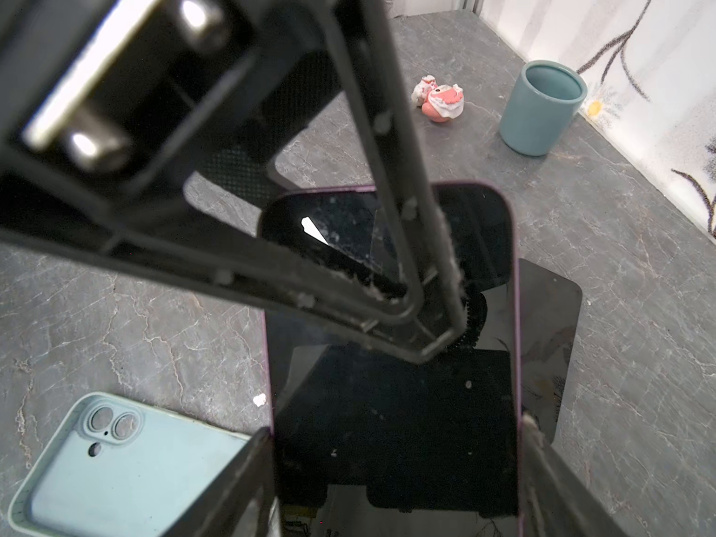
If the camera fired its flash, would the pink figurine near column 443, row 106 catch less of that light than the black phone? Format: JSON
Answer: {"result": "yes"}
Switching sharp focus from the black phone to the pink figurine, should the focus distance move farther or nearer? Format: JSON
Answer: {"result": "farther"}
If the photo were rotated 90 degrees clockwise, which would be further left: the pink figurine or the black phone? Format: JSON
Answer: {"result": "the black phone"}
